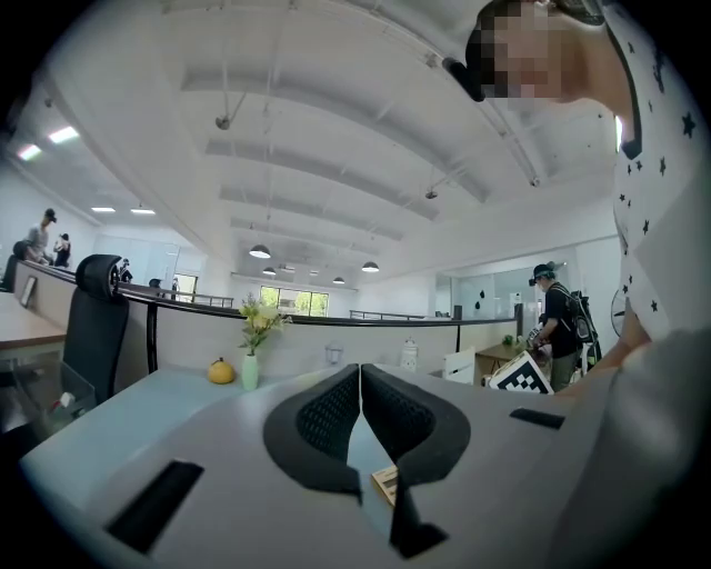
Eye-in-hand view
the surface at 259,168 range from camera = 2.7 m
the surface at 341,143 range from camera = 2.4 m
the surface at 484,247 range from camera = 3.2 m
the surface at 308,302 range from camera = 5.5 m
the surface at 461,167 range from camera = 2.3 m
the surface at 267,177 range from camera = 3.0 m
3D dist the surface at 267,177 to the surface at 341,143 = 1.8 m
